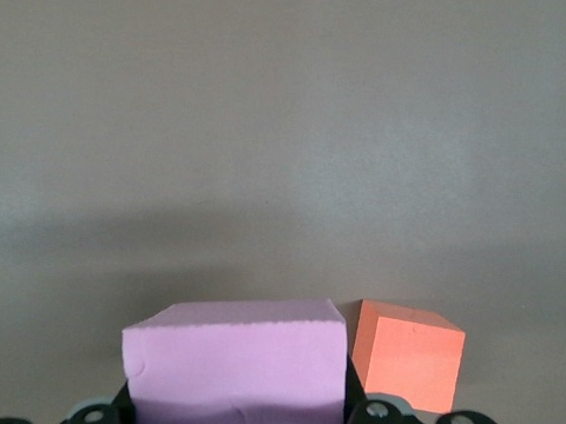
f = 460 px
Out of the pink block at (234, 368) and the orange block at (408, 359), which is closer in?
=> pink block
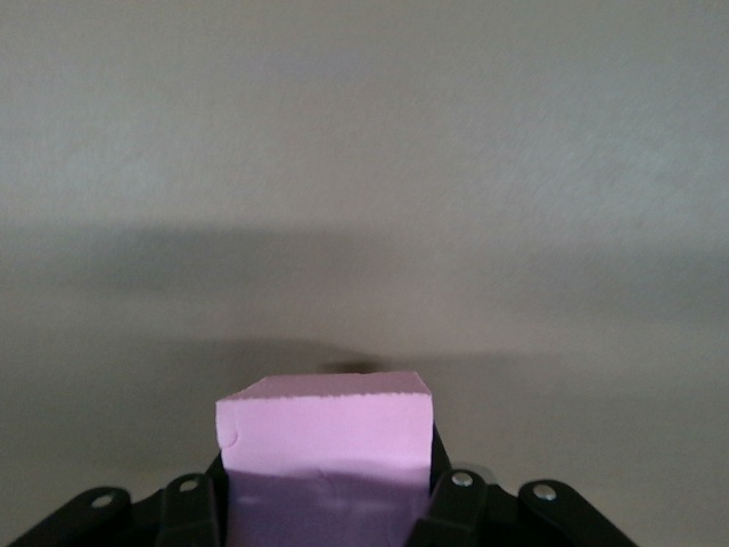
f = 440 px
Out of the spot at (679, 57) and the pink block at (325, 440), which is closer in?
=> pink block at (325, 440)
